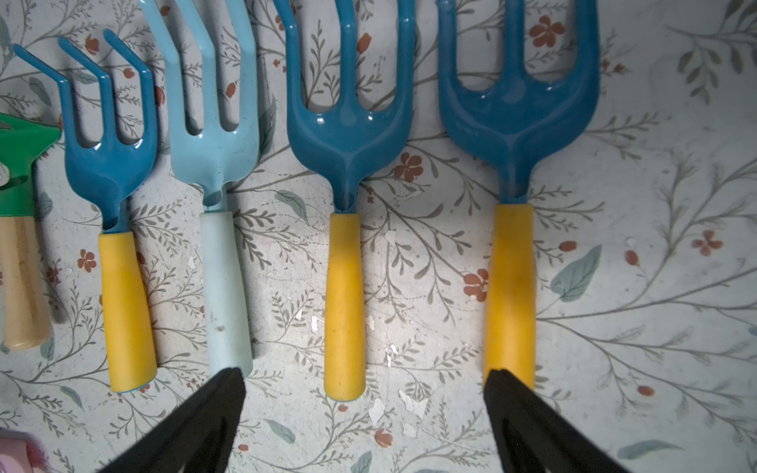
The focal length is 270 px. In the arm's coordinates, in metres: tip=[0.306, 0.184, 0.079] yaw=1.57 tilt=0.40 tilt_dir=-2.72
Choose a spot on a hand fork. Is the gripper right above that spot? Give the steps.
Hand fork: pixel (516, 122)
Going straight down, the gripper lands at: (390, 305)
Gap right in the image ≈ 0.064 m
Gap up in the image ≈ 0.098 m
Image right, in the arm's axes = (cos(yaw), sin(yaw)) = (cos(1.57), sin(1.57)) = (0.001, 1.000)
Image up, in the arm's axes = (-sin(yaw), cos(yaw)) = (-1.000, 0.001)
Move = gap right · image right + gap up · image up = 0.064 · (0.001, 1.000) + 0.098 · (-1.000, 0.001) = (-0.098, 0.064) m
Goal = tip + move = (0.306, 0.184) + (-0.098, 0.064) = (0.208, 0.248) m
Distance to move = √((-0.098)² + 0.064²) = 0.117 m
Lined up (within 0.02 m)? 0.117 ≥ 0.02, so no
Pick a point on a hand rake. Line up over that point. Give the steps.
Hand rake: pixel (214, 158)
Going straight down, the gripper lands at: (390, 305)
Gap right in the image ≈ -0.110 m
Gap up in the image ≈ 0.085 m
Image right, in the arm's axes = (cos(yaw), sin(yaw)) = (cos(1.57), sin(1.57)) = (0.001, 1.000)
Image up, in the arm's axes = (-sin(yaw), cos(yaw)) = (-1.000, 0.001)
Move = gap right · image right + gap up · image up = -0.110 · (0.001, 1.000) + 0.085 · (-1.000, 0.001) = (-0.085, -0.110) m
Goal = tip + move = (0.306, 0.184) + (-0.085, -0.110) = (0.221, 0.074) m
Distance to move = √((-0.085)² + (-0.110)²) = 0.139 m
Lined up already (within 0.02 m)? 0.139 ≥ 0.02, so no
